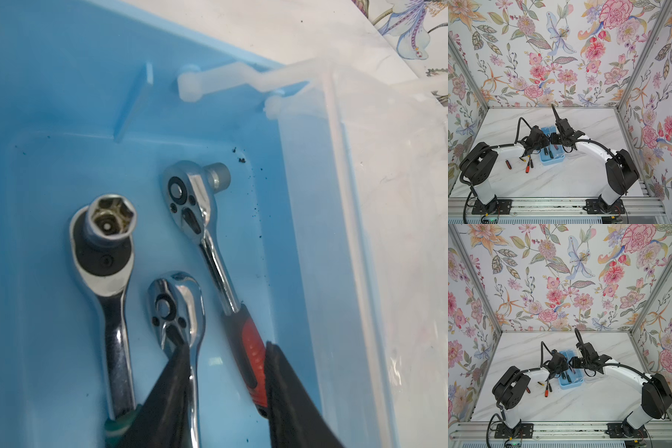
Does the socket at (110, 219) lie closer than 12 centimetres to the tips of the claw? Return a boolean.

True

